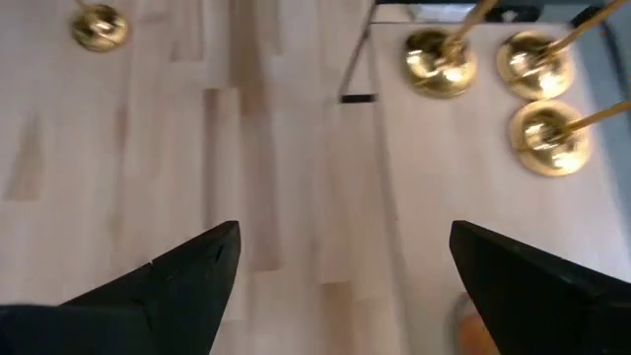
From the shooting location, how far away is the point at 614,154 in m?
1.48

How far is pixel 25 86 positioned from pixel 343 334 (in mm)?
481

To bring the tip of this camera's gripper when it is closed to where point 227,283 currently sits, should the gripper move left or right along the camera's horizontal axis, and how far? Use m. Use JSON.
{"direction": "left", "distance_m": 0.039}

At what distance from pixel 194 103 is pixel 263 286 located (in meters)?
0.24

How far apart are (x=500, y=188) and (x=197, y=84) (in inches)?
14.30

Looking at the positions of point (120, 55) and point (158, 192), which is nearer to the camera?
point (158, 192)

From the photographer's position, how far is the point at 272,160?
396 mm

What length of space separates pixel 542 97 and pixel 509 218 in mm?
116

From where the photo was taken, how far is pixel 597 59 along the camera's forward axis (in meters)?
1.54

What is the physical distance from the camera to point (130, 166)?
37.5 centimetres

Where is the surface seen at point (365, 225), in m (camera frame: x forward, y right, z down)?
(0.390, 0.052, 0.056)

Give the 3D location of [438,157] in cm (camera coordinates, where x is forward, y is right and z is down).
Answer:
(25.9, 9.4, -1.8)

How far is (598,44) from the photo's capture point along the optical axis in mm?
1566

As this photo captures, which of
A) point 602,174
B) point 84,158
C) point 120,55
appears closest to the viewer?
point 602,174

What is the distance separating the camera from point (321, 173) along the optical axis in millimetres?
399

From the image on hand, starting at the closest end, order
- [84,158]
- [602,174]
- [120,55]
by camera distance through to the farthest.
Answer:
[602,174] → [84,158] → [120,55]

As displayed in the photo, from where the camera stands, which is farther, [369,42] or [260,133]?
[260,133]

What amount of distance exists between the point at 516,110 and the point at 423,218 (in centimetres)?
13.2

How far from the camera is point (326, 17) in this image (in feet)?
1.48

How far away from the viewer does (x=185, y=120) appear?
39.5 centimetres

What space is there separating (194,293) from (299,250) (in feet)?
1.00

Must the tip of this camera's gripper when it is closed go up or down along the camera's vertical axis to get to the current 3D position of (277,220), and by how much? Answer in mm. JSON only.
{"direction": "down", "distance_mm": 30}

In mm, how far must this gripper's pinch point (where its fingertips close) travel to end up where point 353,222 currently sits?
284

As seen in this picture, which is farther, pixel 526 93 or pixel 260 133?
pixel 260 133

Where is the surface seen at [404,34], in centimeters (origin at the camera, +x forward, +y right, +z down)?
(28.2, 7.3, -12.9)

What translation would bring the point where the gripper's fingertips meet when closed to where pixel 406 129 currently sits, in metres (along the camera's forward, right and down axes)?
(0.153, 0.058, -0.059)

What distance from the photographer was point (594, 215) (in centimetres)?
26.3
